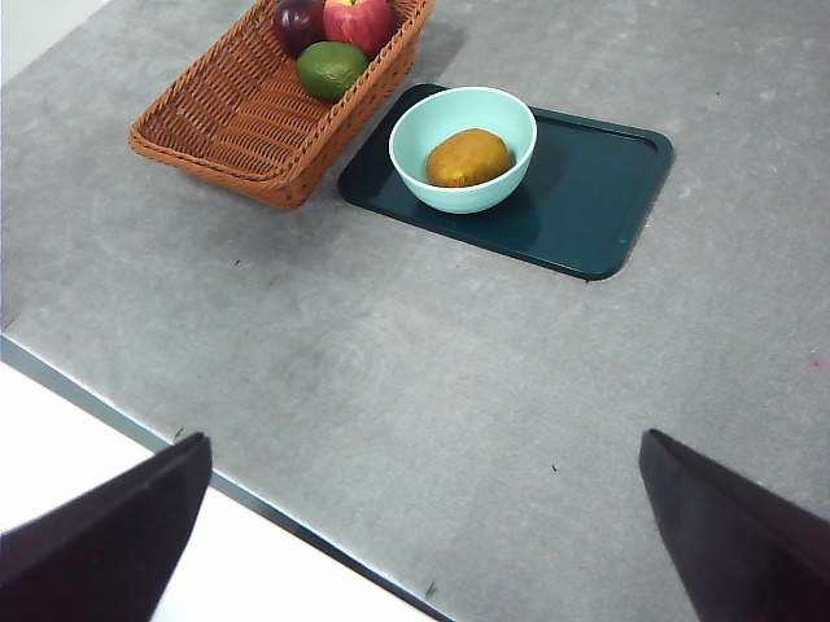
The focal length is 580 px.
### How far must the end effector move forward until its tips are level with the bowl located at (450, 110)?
43.8 centimeters

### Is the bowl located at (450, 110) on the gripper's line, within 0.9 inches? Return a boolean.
false

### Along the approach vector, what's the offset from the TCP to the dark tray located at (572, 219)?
37.1 centimeters

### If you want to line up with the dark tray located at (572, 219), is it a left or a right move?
right

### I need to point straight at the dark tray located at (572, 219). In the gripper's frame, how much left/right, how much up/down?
right 12.1 centimeters; down 3.3 centimeters

